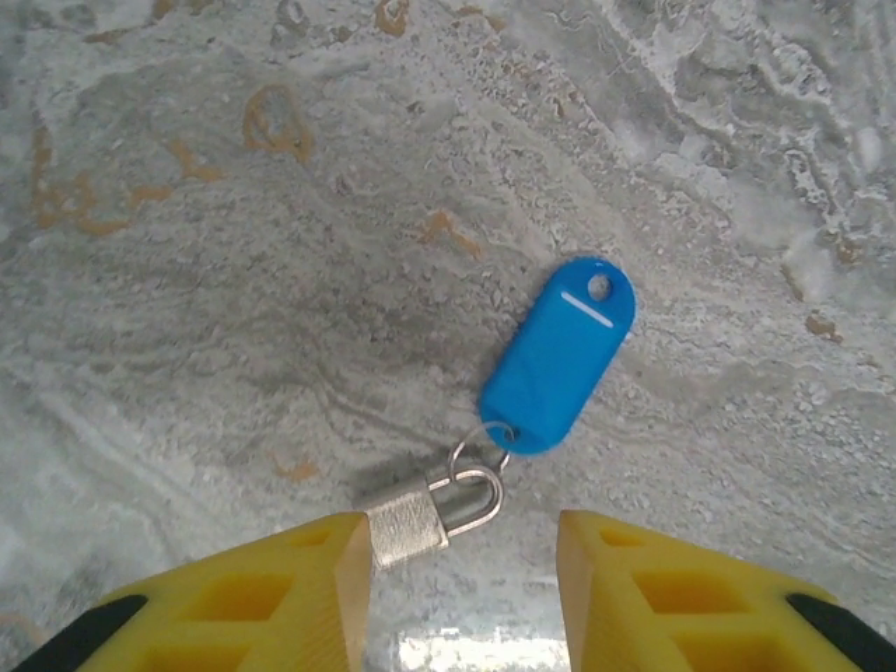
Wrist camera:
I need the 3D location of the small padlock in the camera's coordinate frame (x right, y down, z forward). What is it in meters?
(-0.010, 0.042, 0.122)
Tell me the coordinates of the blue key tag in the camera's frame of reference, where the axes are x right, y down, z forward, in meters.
(0.025, 0.002, 0.126)
